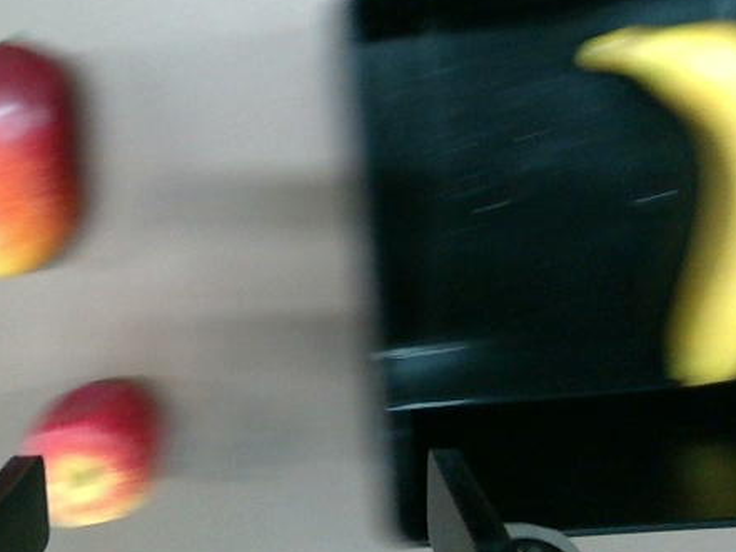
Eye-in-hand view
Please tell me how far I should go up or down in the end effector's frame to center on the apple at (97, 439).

Down by 6.4 cm

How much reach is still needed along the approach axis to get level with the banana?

~14.1 cm

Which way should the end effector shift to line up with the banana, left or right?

Right

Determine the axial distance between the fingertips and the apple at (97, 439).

~16.2 cm

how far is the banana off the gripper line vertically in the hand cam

Up by 11.5 cm

